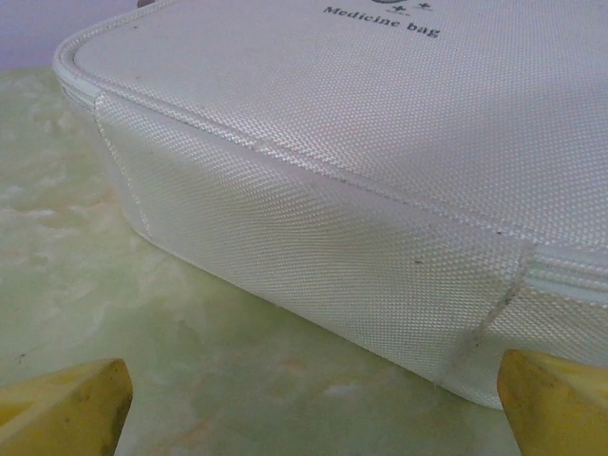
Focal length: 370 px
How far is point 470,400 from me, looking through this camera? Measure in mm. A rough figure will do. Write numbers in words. one hundred fifty-one millimetres
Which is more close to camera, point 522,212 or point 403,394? point 522,212
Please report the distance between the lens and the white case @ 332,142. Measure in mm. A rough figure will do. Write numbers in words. one hundred twelve millimetres
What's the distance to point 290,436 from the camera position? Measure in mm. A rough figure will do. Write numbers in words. one hundred forty-two millimetres
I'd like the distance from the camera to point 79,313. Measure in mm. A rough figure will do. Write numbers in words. one hundred seventy-seven millimetres
